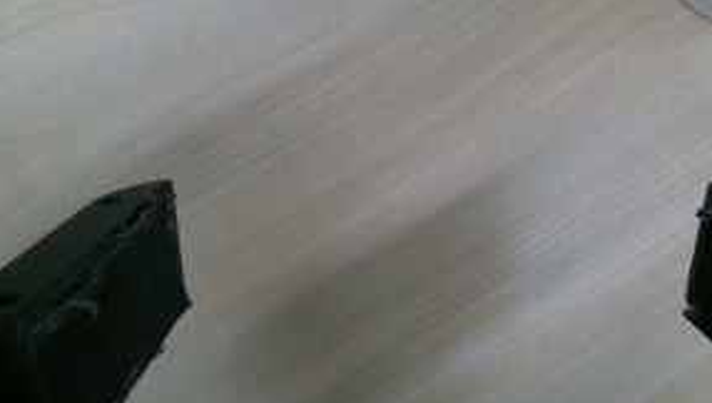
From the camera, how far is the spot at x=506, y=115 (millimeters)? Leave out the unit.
139
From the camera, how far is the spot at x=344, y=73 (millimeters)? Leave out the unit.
136
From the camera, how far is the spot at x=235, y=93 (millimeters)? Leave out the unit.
135
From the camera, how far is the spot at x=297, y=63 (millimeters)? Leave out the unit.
136
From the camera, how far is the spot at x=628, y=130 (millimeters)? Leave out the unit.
141
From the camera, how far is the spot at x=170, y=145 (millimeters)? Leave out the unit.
133
